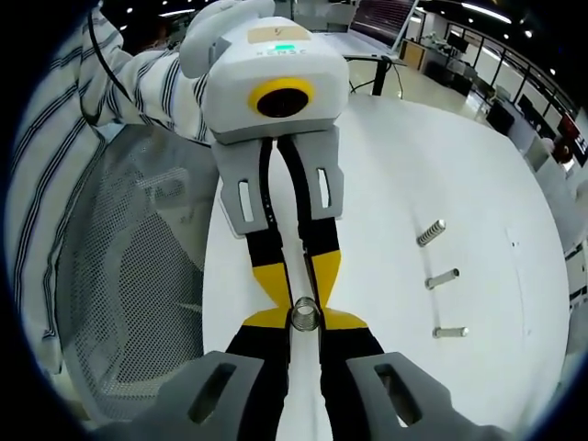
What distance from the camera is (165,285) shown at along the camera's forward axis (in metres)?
0.202

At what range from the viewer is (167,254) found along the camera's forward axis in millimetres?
219

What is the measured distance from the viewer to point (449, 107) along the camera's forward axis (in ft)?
6.786

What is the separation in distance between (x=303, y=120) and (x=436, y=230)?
8.04 inches

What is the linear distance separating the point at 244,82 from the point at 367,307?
234 mm

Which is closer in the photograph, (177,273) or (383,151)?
(177,273)

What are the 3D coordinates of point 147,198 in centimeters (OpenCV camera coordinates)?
(-21.1, -3.6, 20.4)

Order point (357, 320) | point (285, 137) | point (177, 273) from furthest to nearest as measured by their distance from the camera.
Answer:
1. point (177, 273)
2. point (285, 137)
3. point (357, 320)

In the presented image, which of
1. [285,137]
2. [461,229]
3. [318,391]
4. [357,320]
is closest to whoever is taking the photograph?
[357,320]

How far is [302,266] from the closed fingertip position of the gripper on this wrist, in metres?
0.106

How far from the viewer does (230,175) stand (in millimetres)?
113

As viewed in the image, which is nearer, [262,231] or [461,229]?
[262,231]

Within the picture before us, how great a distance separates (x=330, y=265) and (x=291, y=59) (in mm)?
118

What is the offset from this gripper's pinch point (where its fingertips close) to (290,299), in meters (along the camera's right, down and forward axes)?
(-0.012, -0.010, 0.003)

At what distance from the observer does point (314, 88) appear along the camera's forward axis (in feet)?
0.218

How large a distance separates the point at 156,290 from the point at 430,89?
420.9 centimetres

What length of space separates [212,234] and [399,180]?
11.99 inches

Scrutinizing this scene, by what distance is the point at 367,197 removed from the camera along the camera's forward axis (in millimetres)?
277

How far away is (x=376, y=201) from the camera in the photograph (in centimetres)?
27.3

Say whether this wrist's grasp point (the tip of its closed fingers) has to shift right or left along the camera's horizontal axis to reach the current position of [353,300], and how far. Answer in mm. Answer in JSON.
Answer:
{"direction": "right", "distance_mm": 56}

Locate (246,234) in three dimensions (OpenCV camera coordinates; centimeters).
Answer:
(-3.5, 0.6, 11.9)

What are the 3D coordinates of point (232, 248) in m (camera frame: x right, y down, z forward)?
(-0.090, 0.031, 0.244)

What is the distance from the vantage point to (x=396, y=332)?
0.621 ft

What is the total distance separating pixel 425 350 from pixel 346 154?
1.080 feet

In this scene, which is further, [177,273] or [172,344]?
[177,273]

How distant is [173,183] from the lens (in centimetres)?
24.4

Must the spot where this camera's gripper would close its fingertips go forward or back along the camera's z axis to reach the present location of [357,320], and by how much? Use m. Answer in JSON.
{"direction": "back", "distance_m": 0.037}
